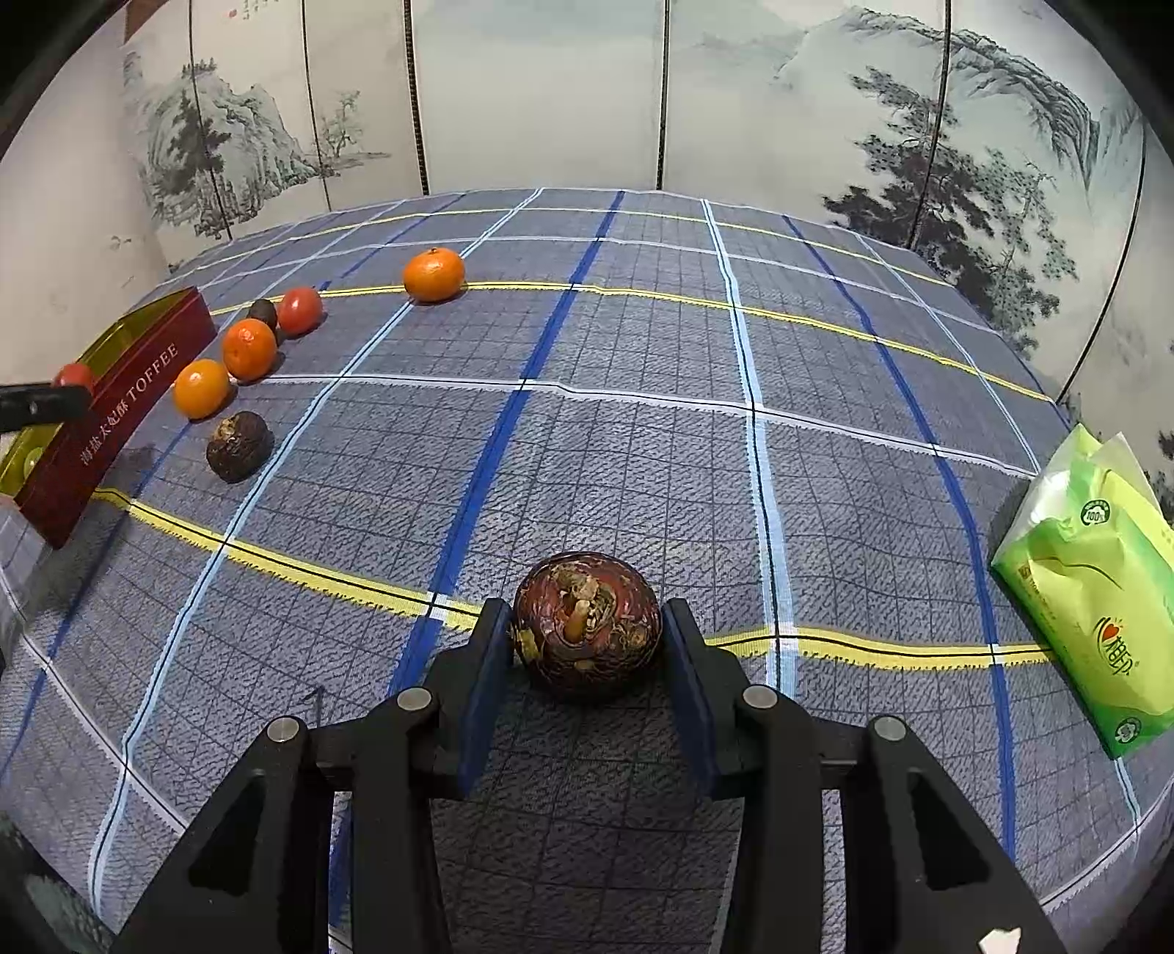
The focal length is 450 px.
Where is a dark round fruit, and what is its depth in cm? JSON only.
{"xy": [585, 610], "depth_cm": 10.4}
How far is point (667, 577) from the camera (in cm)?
13.6
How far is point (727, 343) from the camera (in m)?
0.225
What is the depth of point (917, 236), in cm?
54.4
